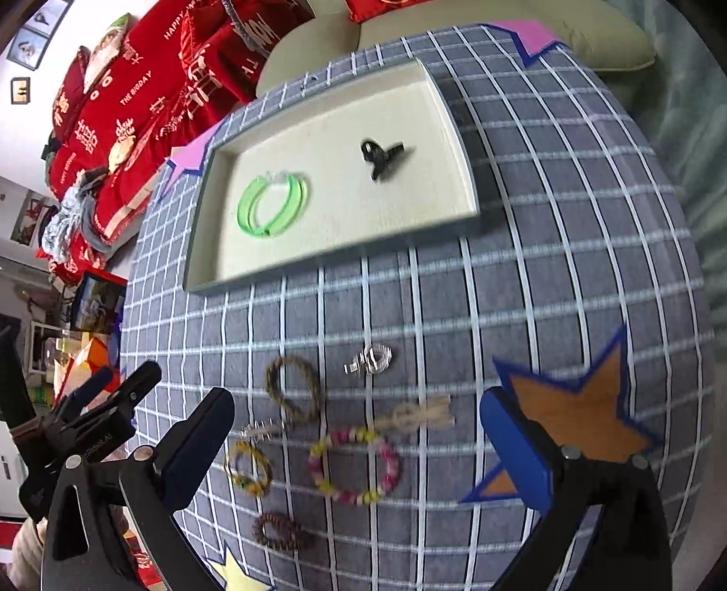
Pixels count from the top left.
Query: Which is farther away in this picture, the point at (274, 248) or the point at (517, 139)?
Result: The point at (274, 248).
Query: i need the depth for the point at (377, 448)
Result: 7.4 inches.
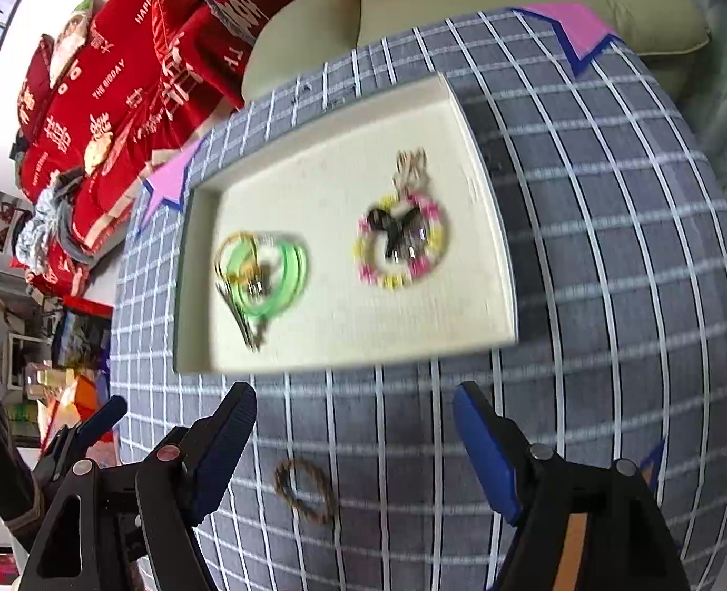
Query: Which is farther away in this picture, the point at (497, 548) or the point at (195, 274)?
Result: The point at (195, 274).
Query: i need the depth for the point at (269, 344)
Result: 10.0 inches.
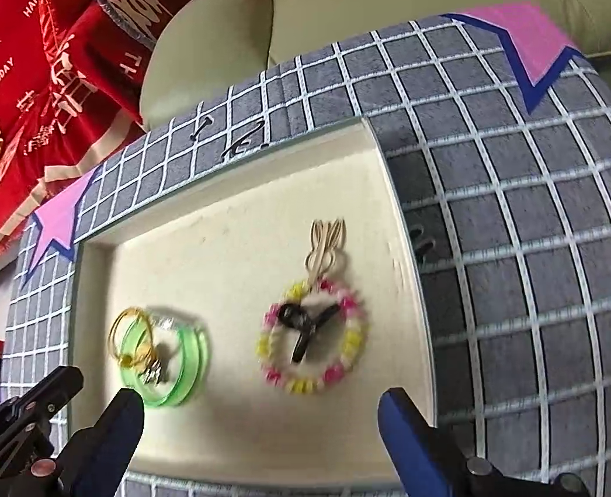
Query: Which is farther away in this picture, the point at (3, 254) or the point at (381, 182)?
Result: The point at (3, 254).
Query: i need the depth for the point at (431, 318)
Result: 7.5 inches.
